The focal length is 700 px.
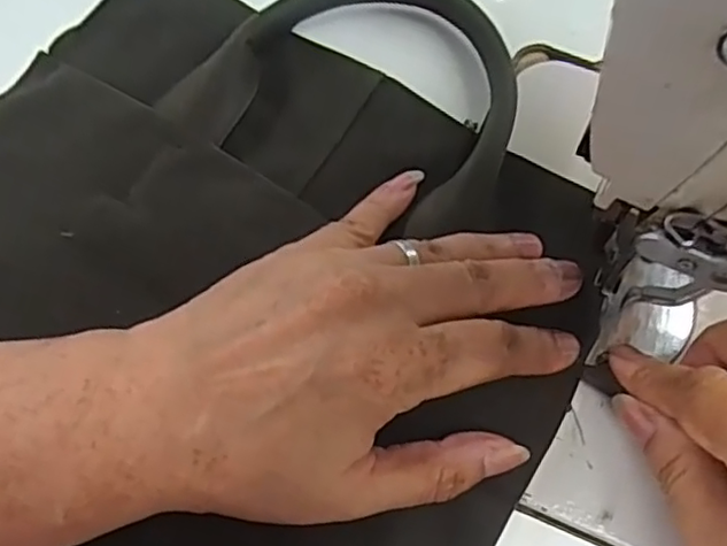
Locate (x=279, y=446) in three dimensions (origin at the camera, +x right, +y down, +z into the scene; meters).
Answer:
(-0.025, 0.051, 0.196)

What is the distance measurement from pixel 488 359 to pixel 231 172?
0.417 ft

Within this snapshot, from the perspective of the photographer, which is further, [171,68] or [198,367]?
[171,68]

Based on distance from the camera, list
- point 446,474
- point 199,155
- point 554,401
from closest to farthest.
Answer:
1. point 446,474
2. point 554,401
3. point 199,155

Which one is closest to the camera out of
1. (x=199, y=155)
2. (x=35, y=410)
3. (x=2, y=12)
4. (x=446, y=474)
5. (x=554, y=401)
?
(x=35, y=410)

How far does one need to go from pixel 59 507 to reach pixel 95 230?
113 mm

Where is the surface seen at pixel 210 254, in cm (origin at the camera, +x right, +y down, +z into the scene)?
(-5.7, -0.4, 26.0)

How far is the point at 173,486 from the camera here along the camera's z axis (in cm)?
19.6

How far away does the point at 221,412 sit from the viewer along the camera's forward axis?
7.77 inches

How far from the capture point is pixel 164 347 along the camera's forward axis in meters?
0.21

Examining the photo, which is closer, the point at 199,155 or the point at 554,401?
the point at 554,401

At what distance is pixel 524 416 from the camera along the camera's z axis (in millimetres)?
240

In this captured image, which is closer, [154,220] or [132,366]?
[132,366]

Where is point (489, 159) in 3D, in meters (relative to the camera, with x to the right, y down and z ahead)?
(0.047, -0.039, 0.277)

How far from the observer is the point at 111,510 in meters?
0.19

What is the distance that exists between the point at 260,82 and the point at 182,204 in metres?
0.06

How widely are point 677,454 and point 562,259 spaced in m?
0.08

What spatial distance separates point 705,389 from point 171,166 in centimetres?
20.2

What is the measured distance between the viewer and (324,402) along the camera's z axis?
0.20 meters

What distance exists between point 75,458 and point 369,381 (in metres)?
0.09

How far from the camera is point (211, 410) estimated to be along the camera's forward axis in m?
0.20

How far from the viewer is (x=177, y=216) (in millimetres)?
268

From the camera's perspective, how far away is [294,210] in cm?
27.1
